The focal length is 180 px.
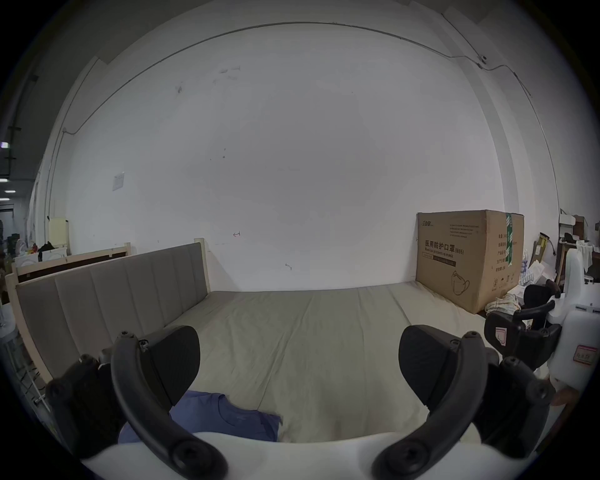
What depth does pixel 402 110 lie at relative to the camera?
971 millimetres

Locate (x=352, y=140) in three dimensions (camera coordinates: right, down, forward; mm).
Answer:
(343, -666, 1031)

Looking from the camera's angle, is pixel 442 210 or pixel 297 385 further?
pixel 442 210

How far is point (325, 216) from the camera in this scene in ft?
3.596

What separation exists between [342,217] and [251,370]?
3.116 feet

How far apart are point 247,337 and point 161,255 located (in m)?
0.558

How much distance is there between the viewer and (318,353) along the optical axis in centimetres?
51.5

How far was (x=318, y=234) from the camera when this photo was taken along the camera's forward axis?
1108 mm

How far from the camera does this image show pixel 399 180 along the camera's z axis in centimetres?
105.0

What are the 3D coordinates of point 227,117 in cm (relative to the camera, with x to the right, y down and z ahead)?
(-53.3, -90.6, 103.6)

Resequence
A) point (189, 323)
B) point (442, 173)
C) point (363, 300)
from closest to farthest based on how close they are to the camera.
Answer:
point (189, 323) < point (363, 300) < point (442, 173)

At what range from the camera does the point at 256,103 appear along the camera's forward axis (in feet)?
3.347

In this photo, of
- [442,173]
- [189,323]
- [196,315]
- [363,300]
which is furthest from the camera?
[442,173]

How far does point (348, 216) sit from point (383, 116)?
0.816 m

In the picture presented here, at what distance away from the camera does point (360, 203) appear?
1.082 m

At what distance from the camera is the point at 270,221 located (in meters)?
1.107

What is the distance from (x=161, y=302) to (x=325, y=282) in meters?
0.958

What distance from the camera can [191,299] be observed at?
2.897ft

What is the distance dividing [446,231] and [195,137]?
181.7 cm

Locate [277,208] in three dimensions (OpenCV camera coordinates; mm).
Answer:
(-140, -203, 1098)

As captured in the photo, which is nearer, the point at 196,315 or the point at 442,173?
the point at 196,315

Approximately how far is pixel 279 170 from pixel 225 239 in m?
0.575
